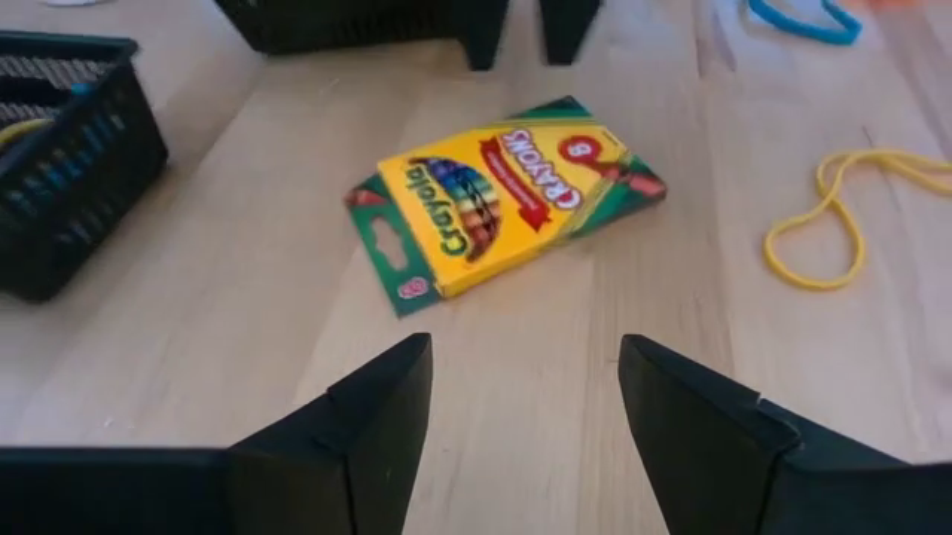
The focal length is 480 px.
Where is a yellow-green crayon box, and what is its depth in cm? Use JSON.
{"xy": [499, 186], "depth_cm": 19.3}
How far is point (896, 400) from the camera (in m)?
0.146
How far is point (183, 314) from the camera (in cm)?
18.3
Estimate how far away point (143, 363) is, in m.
0.171
